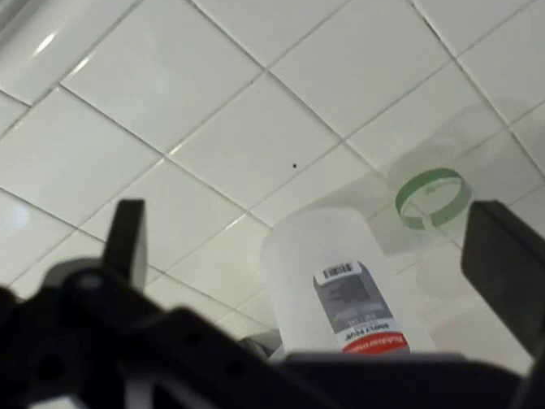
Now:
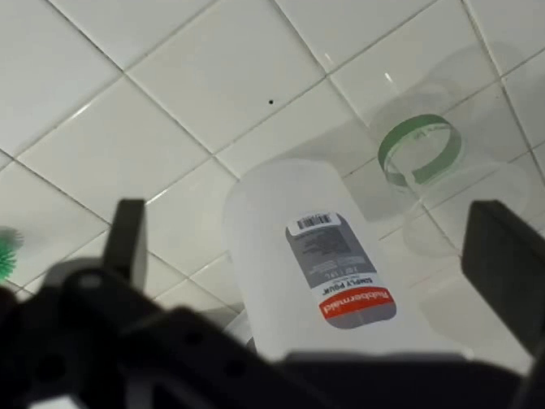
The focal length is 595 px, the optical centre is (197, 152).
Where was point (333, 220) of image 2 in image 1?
[355, 269]
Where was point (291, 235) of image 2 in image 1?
[317, 284]
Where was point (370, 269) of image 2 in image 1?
[387, 315]
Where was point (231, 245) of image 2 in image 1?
[269, 287]
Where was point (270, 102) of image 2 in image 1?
[293, 166]
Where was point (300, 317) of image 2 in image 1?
hidden
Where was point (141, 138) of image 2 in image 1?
[183, 204]
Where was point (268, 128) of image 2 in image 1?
[294, 186]
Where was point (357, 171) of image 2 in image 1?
[381, 213]
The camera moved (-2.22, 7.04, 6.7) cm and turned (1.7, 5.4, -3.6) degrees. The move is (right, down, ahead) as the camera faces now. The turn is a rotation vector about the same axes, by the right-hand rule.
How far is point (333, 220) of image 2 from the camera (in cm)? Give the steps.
In image 1: (355, 269)
Lens distortion: small
Corrected for the turn = (355, 269) rotated by (-1.7, -5.4, 3.6) degrees = (289, 293)
Disparity in y = 293 - 220 = 73 px
Pixels from centre = 293 - 152 = 141 px
Depth = (focal length * move down - pixels from centre * move ahead) / disparity = (595 * 7.04 - 141 * 6.7) / 73 = (4188.8 - 944.7) / 73 = 3244.1 / 73 = 44.4 cm
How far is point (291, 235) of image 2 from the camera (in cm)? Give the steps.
In image 1: (317, 284)
Lens distortion: small
Corrected for the turn = (317, 284) rotated by (-1.7, -5.4, 3.6) degrees = (251, 306)
Disparity in y = 306 - 235 = 71 px
Pixels from centre = 306 - 152 = 154 px
Depth = (focal length * move down - pixels from centre * move ahead) / disparity = (595 * 7.04 - 154 * 6.7) / 71 = (4188.8 - 1031.8) / 71 = 3157 / 71 = 44.5 cm
